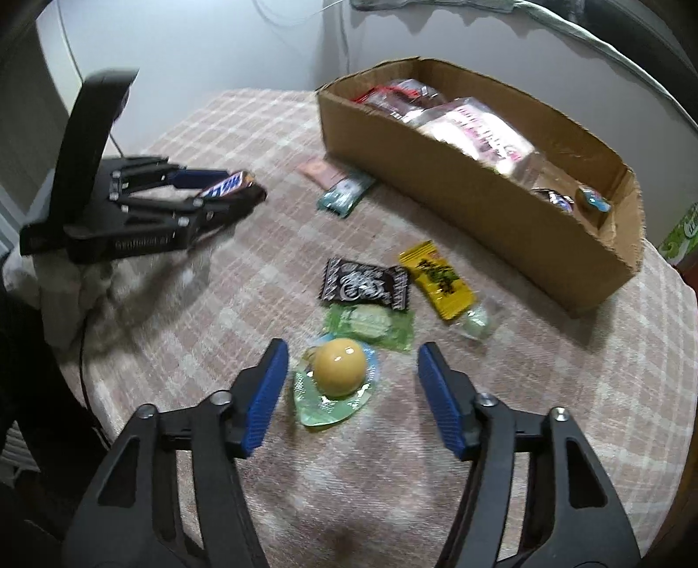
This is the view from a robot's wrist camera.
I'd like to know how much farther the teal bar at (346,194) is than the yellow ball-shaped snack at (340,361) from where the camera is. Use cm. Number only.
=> 7.0
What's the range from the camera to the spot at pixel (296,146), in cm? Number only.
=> 23.6
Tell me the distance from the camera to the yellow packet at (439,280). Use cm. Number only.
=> 15.0
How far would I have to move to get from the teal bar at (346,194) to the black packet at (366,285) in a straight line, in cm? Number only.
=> 7.9
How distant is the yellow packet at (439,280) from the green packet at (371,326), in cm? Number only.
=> 4.7
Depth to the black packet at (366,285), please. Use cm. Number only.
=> 15.1
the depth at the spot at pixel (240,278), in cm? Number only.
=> 16.7
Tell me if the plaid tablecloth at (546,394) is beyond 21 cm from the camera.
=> No.
